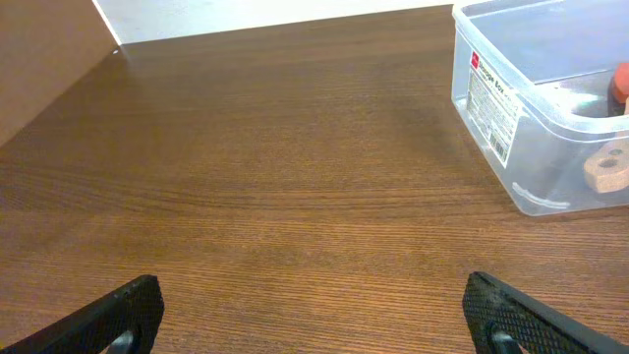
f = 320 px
Projected onto the approach axis, the distance from the fingertips to the container at (543, 49) comes to 265 mm.
The alignment correction needed for the container at (543, 49) in the gripper frame is 224 mm to the right and 49 mm up.
